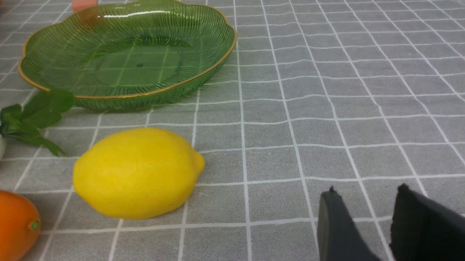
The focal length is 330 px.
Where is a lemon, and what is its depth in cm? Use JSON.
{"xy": [138, 170], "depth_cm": 21.6}
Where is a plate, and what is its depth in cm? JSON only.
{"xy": [131, 53], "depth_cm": 43.9}
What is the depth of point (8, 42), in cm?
47.3
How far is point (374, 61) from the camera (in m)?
0.408
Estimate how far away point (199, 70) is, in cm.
40.1
